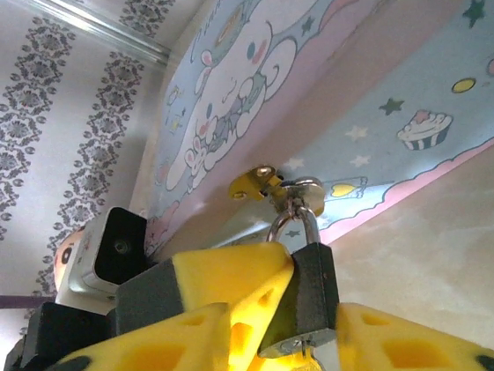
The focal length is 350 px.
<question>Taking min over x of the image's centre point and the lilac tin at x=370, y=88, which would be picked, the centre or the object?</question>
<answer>the centre</answer>
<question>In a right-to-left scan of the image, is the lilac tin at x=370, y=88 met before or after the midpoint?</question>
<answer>before</answer>
